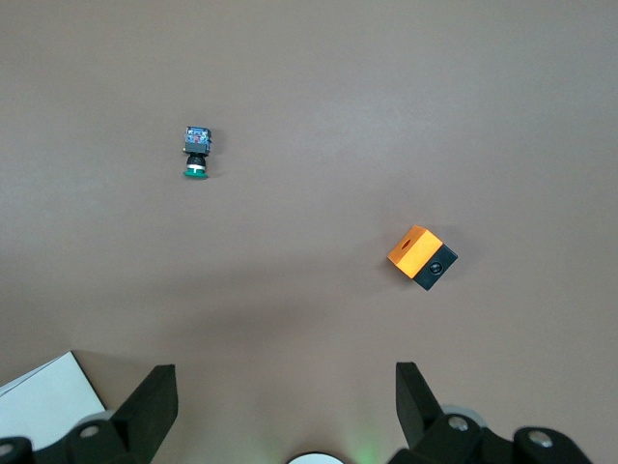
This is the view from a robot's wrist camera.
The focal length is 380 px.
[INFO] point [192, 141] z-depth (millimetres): 594
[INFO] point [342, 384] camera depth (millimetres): 674
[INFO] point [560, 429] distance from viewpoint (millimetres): 680
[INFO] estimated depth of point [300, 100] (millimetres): 609
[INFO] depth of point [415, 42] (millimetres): 595
